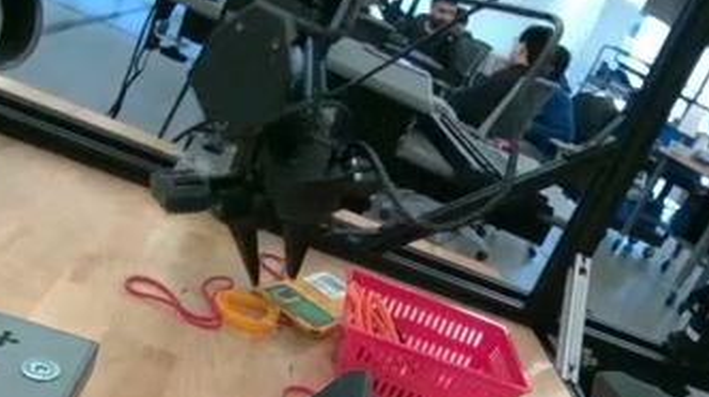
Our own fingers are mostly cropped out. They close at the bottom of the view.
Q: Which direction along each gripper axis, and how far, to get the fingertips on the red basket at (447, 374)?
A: right: 0.3 inches / down: 7.4 inches / forward: 14.0 inches
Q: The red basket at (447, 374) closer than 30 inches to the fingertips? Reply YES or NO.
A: YES
